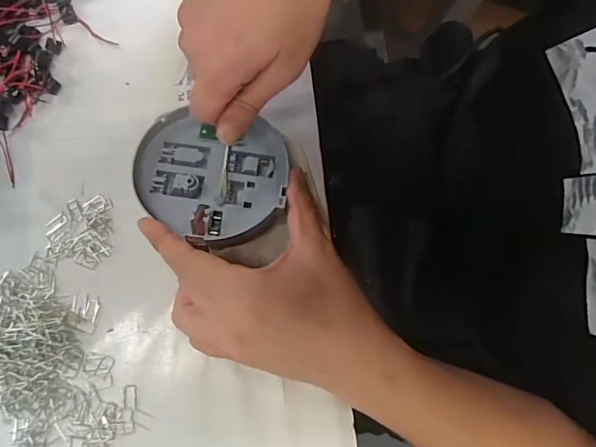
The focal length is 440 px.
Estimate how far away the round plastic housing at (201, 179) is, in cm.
30.2
